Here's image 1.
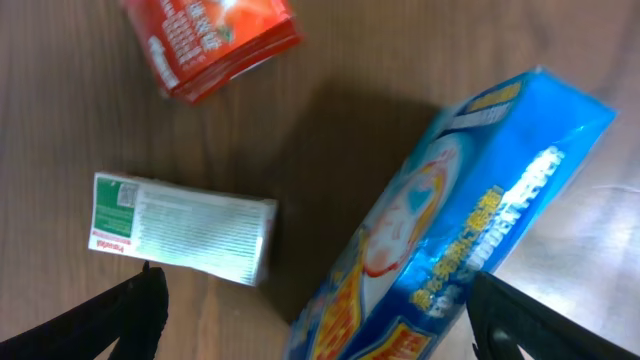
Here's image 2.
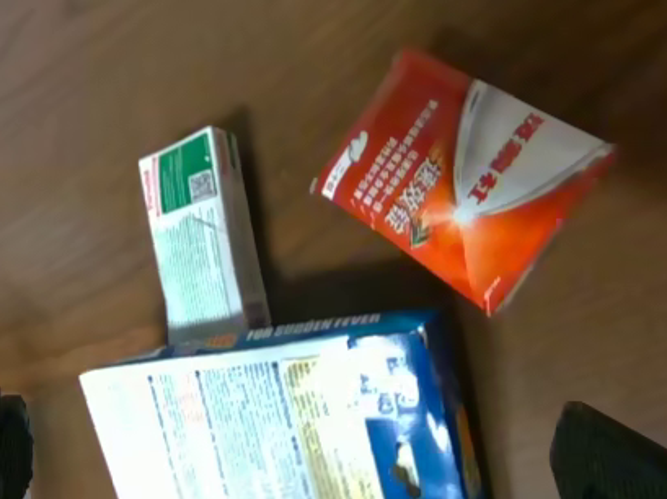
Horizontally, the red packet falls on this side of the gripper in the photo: right
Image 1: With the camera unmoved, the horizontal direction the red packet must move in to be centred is right.
